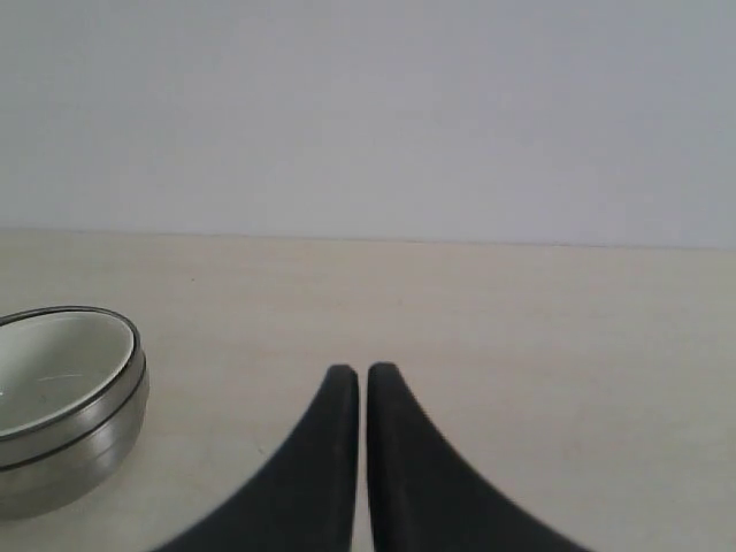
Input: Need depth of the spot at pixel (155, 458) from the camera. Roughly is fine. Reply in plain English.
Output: It's roughly 0.38 m from the lens.
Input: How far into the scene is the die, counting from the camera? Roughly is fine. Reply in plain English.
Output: This image doesn't seem to have a die in it.
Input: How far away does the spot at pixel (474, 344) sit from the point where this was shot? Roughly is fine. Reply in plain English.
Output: Its depth is about 0.51 m.
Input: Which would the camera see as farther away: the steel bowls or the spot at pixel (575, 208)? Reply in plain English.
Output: Probably the spot at pixel (575, 208).
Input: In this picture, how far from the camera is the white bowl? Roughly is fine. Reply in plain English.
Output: The white bowl sits about 0.40 m away.
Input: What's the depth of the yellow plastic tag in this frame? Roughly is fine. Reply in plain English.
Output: I'd need a view that shows the yellow plastic tag, and this one doesn't.
